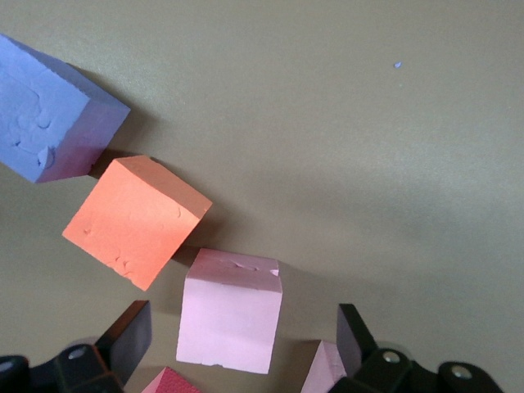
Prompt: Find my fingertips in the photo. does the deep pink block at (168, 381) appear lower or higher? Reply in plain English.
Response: In the photo, the deep pink block at (168, 381) appears lower than the fingertips.

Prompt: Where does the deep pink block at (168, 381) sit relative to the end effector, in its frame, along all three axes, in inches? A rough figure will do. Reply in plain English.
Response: Approximately 3 in to the left, 4 in down and 4 in forward.

